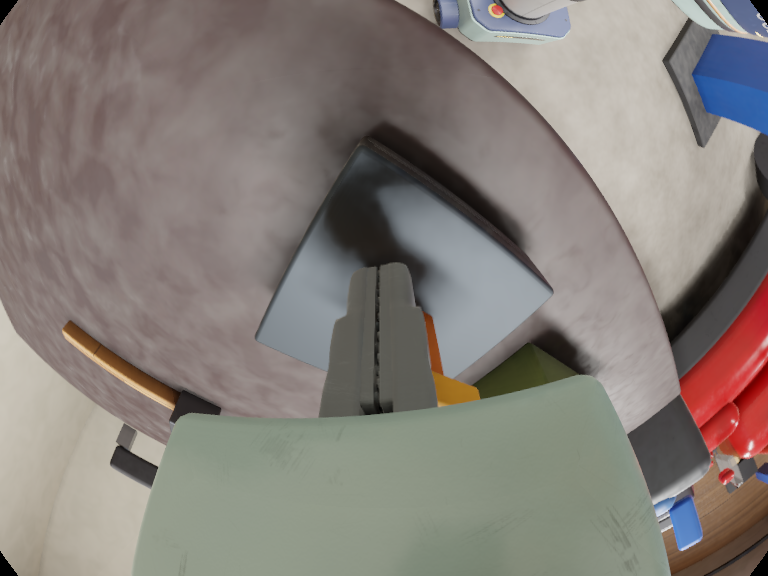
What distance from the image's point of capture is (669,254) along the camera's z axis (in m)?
1.167

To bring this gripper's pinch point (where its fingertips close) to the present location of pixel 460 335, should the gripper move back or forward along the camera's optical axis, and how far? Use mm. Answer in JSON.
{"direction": "forward", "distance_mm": 22}

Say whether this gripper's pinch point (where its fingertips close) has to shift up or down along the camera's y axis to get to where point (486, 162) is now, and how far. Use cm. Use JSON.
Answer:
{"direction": "up", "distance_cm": 5.3}

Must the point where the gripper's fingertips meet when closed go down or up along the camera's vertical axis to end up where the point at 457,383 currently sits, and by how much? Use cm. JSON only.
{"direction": "down", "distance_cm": 5.4}

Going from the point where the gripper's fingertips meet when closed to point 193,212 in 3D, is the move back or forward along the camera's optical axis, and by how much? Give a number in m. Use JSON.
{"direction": "forward", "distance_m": 0.019}

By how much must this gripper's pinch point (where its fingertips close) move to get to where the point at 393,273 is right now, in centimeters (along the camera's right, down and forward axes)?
(0.4, 1.2, -3.3)

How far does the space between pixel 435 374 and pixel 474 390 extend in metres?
0.021

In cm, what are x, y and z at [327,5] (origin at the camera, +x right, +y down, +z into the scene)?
(-2.8, -14.1, 8.7)

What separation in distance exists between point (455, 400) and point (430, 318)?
0.056 metres

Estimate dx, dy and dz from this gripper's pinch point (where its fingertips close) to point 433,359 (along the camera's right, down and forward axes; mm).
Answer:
(23, 49, -15)

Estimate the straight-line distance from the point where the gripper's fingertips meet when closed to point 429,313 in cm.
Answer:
4.1

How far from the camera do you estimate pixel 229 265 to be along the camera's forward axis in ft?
0.584

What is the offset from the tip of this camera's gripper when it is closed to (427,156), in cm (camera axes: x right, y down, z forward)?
(2.4, -5.4, 0.5)

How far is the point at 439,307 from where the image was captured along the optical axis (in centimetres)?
14.3

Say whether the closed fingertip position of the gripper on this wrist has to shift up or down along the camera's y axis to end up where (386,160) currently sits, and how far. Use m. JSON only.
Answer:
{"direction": "up", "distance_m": 0.032}

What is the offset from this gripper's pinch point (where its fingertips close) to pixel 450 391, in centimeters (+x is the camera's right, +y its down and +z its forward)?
(2.5, 5.5, -3.9)

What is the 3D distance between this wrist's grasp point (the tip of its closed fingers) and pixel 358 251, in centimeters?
1.5

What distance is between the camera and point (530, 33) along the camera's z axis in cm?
48.6

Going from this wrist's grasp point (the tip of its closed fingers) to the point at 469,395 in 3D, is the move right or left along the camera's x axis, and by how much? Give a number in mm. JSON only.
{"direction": "right", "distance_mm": 34}
